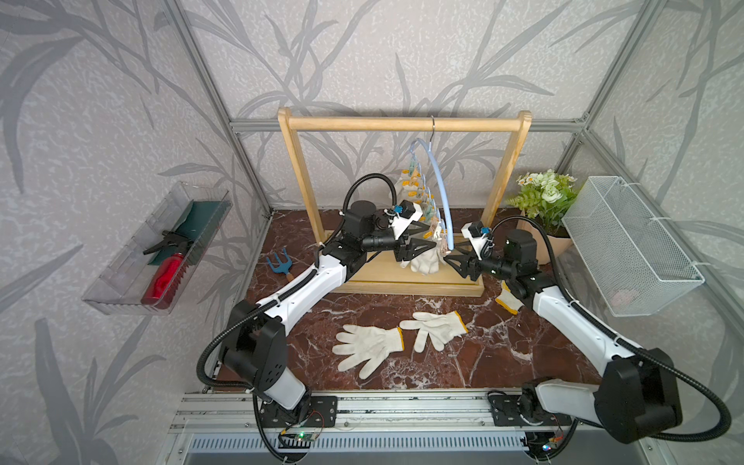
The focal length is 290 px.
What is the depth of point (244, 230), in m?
1.108
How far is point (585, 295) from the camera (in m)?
0.995
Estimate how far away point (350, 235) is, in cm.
63.1
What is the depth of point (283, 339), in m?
0.448
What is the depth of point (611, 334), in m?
0.468
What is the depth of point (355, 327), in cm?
89.3
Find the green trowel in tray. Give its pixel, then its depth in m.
(199, 220), 0.771 m
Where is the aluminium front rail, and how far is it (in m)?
(402, 412), 0.764 m
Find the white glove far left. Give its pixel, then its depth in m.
(372, 346), 0.855 m
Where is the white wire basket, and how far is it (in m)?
(632, 260), 0.648 m
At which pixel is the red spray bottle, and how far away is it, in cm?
(163, 283), 60.1 cm
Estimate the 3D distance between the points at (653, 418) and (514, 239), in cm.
35.5
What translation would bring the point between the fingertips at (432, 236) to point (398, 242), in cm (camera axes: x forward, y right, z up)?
-5.6, -8.9, -1.3
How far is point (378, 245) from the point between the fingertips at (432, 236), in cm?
14.5
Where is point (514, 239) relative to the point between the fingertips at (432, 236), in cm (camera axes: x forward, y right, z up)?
-8.5, 17.1, -0.5
